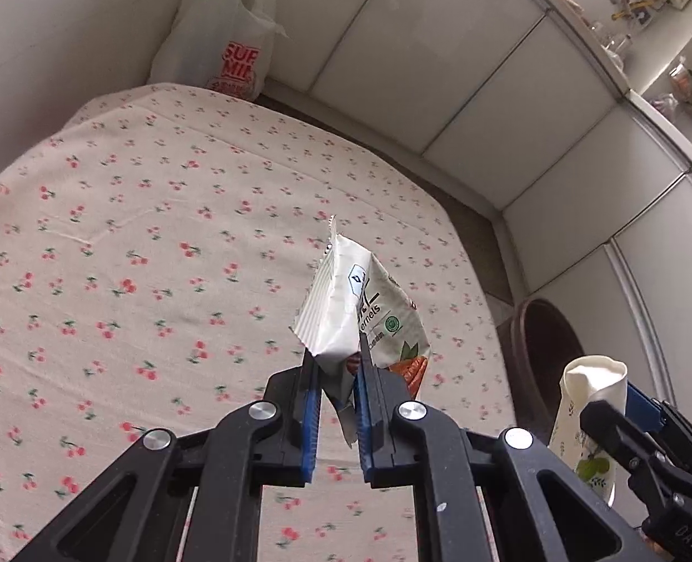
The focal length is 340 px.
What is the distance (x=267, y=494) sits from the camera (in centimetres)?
19.8

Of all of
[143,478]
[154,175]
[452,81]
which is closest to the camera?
[143,478]

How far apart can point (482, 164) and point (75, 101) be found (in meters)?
1.110

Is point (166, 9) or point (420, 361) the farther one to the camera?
point (166, 9)

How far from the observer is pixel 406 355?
0.149 m

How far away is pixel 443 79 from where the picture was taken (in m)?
0.799

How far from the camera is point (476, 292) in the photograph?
17.98 inches

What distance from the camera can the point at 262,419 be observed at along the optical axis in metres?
0.075

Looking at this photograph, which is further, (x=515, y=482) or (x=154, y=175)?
(x=154, y=175)

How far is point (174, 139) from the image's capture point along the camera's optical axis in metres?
0.315

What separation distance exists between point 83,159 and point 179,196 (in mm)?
112

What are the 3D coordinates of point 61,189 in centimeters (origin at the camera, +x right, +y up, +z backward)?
(-24.9, 7.6, -21.5)

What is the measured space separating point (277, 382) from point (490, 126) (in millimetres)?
1050

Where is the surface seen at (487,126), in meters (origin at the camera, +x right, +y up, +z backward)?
(0.434, 0.462, -0.902)

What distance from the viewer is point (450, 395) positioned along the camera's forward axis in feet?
1.087

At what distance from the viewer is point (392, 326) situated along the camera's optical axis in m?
0.144

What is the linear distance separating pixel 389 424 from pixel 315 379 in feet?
0.085

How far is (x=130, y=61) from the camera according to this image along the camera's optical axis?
1.592 ft

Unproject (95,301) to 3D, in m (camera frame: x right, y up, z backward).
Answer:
(-0.180, -0.017, -0.198)

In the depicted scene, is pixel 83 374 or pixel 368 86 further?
pixel 368 86

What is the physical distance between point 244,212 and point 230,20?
0.536 meters

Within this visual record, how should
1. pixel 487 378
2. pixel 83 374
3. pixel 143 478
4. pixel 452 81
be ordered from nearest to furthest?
pixel 143 478, pixel 83 374, pixel 487 378, pixel 452 81

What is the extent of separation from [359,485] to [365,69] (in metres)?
0.922
